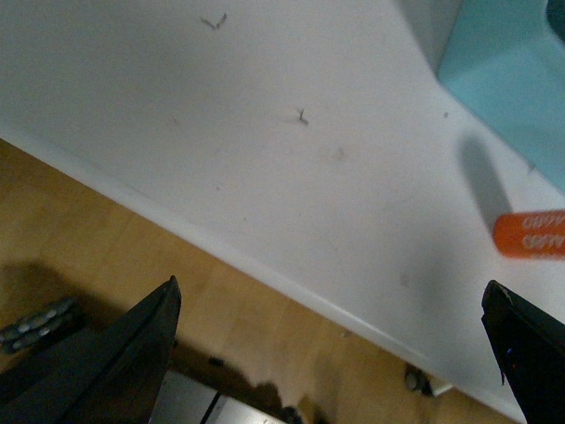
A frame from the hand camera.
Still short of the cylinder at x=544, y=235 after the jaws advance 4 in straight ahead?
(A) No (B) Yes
(B)
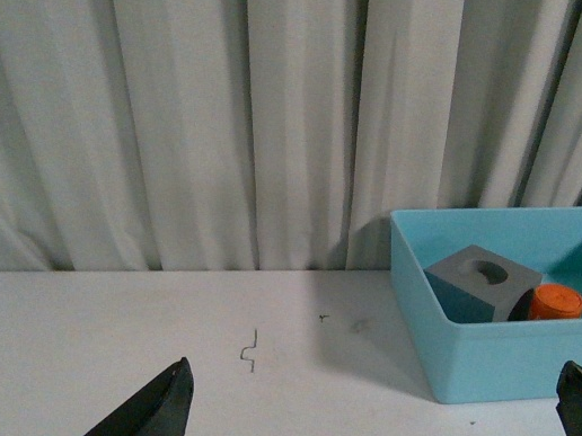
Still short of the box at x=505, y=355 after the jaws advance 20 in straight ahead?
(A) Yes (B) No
(B)
